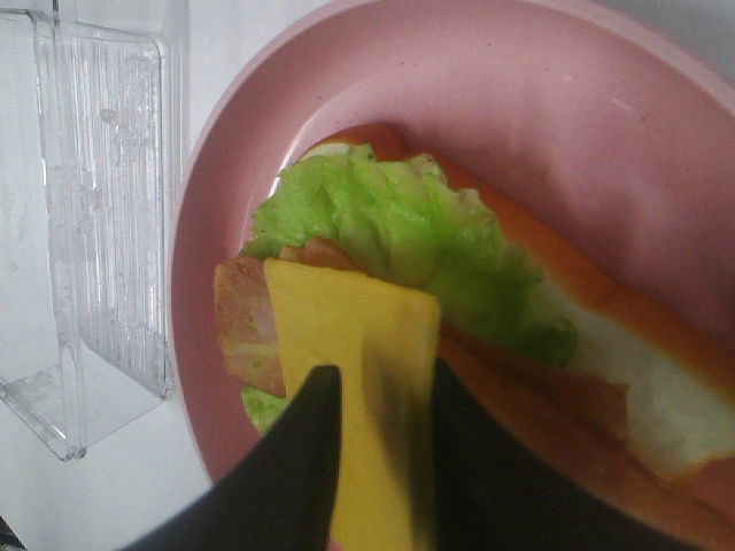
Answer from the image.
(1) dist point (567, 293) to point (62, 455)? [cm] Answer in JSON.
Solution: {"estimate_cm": 23}
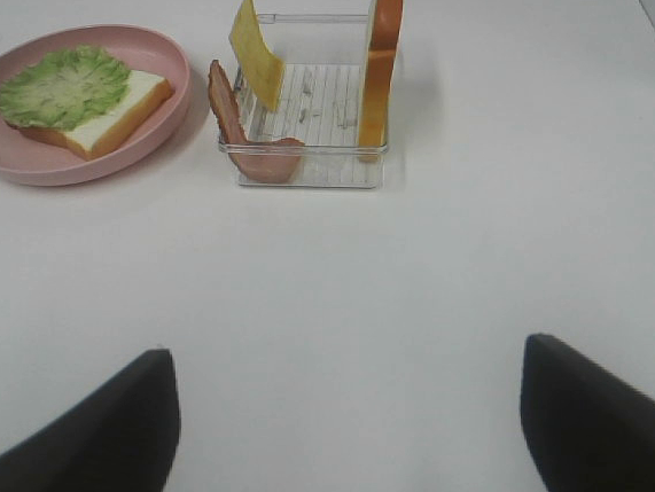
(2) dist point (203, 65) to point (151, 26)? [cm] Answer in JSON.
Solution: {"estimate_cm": 10}
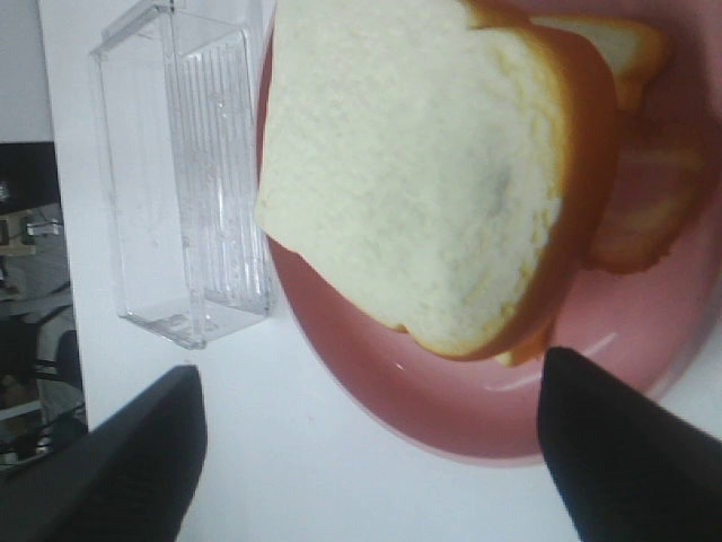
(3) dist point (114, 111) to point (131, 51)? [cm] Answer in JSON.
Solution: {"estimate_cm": 5}
